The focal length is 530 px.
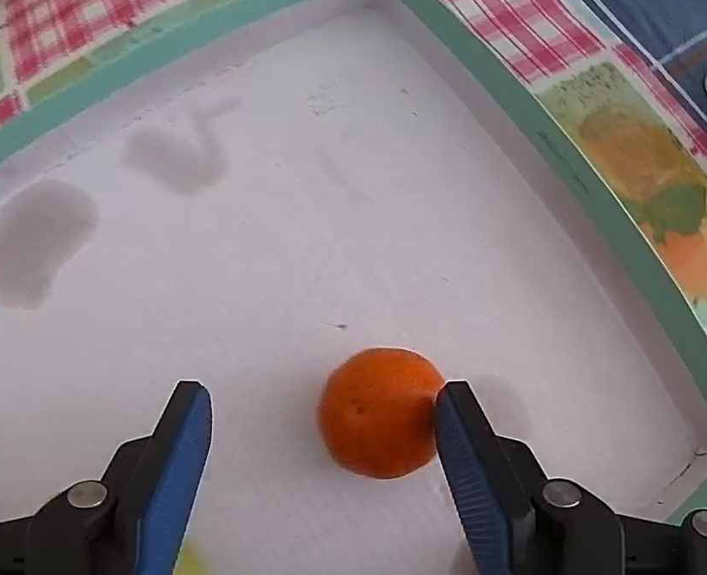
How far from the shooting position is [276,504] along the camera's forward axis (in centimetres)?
15.0

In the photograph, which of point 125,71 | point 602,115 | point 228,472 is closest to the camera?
point 228,472

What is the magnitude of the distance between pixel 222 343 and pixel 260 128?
8.2 centimetres

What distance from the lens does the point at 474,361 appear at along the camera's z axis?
0.163 m

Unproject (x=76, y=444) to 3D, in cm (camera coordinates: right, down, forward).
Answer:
(-9.2, 5.4, 15.4)

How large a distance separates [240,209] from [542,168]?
0.107 m

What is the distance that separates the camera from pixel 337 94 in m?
0.194

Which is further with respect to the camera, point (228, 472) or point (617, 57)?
point (617, 57)

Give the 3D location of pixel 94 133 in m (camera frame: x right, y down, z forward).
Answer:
(-0.103, -0.061, 0.187)

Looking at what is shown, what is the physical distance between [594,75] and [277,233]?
15.5 cm

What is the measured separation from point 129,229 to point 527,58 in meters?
0.178

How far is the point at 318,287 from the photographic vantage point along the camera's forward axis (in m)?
0.171

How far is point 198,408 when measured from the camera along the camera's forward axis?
106mm

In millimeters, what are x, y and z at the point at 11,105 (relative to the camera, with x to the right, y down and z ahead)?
(-156, -82, 194)

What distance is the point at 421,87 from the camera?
0.639 ft

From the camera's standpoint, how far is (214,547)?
146 mm

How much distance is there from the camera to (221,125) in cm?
19.0

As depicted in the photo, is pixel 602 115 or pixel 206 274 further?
pixel 602 115

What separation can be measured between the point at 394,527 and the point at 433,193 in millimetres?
111

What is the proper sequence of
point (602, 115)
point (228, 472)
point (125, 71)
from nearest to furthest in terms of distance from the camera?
point (228, 472) < point (125, 71) < point (602, 115)

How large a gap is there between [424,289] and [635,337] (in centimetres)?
7.7

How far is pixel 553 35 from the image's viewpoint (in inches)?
8.25

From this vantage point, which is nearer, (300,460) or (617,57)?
(300,460)
